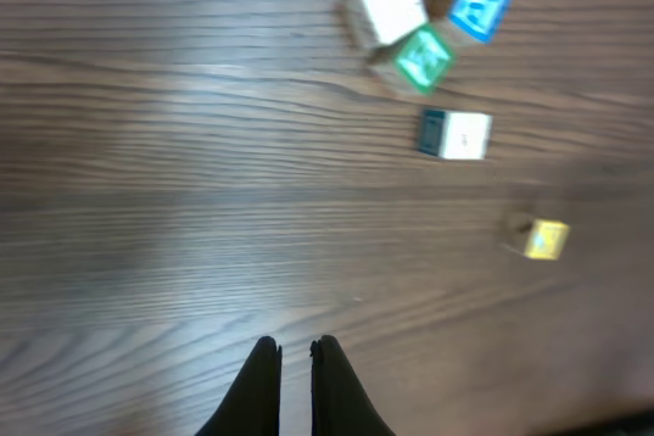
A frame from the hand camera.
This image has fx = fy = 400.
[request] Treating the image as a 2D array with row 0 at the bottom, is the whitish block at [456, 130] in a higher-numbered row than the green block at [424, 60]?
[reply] no
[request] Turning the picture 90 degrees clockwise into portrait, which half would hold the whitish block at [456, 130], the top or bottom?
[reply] bottom
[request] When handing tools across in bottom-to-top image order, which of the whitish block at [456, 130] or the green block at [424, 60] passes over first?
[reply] the whitish block
